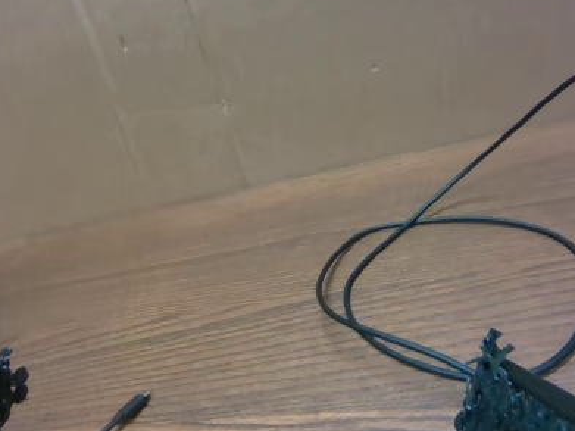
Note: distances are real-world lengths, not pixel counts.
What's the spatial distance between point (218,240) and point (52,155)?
0.313 m
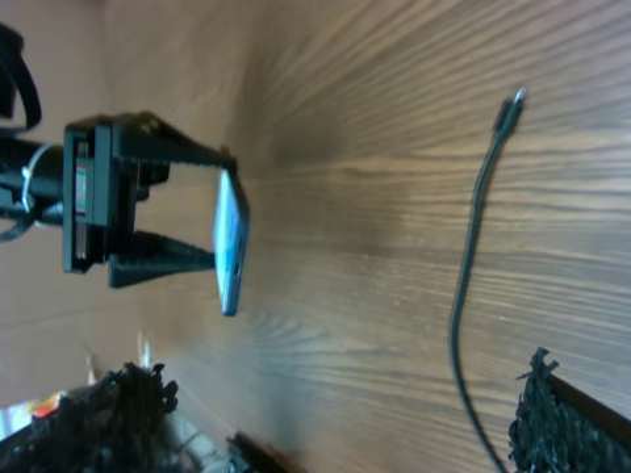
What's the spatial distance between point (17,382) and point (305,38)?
0.805 m
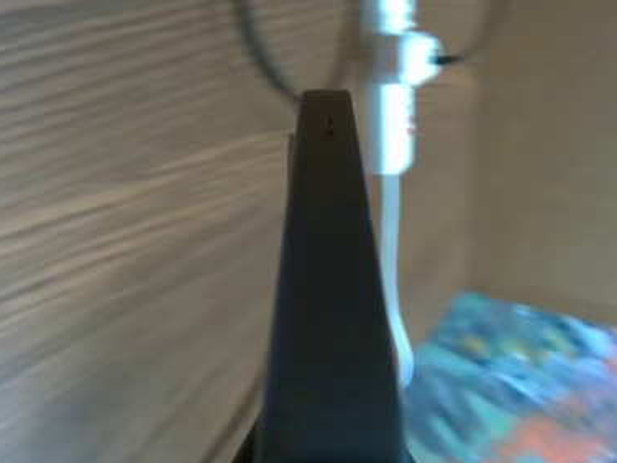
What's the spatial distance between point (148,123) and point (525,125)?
0.715 m
